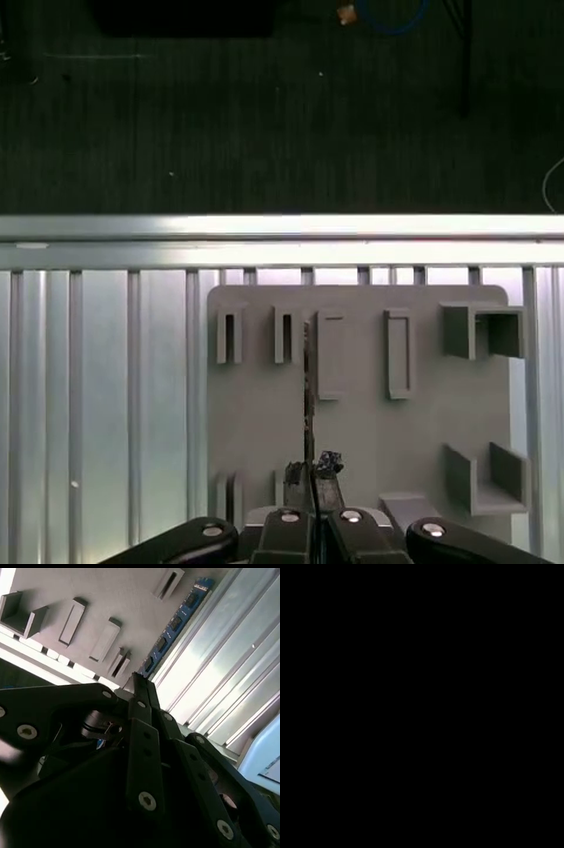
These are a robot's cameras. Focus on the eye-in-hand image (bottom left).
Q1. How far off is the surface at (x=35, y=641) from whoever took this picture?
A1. about 29.5 centimetres

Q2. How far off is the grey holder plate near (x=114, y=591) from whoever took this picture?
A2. about 26.5 centimetres

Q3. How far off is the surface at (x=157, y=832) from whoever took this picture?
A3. about 6.7 centimetres

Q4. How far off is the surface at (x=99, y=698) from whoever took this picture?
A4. about 10.8 centimetres

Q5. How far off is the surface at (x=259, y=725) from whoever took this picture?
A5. about 37.2 centimetres

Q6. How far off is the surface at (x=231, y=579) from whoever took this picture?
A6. about 26.7 centimetres

